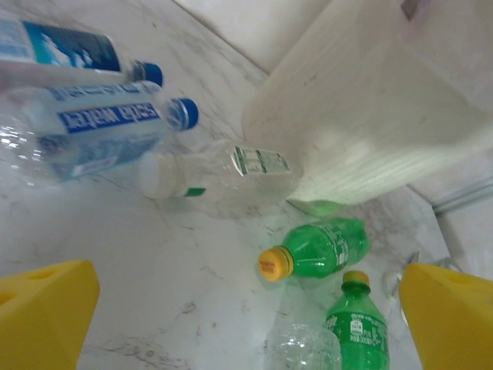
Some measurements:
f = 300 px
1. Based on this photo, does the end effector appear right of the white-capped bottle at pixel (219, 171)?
Yes.
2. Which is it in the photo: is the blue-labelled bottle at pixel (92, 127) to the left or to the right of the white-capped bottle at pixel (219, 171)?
Left.
